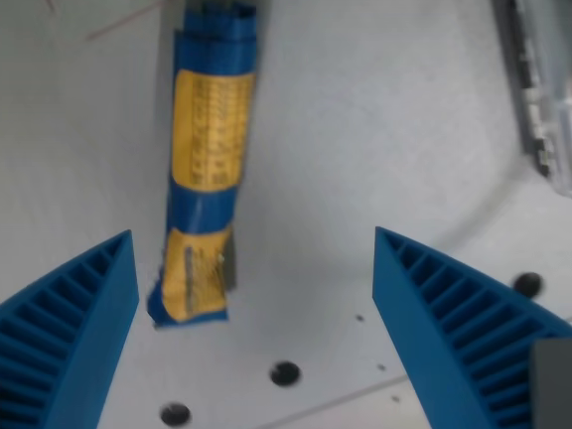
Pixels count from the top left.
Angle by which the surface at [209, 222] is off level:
16°
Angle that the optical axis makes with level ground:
66°
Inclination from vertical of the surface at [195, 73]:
56°
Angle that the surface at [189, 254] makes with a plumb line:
82°
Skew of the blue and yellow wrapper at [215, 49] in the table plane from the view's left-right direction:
82°
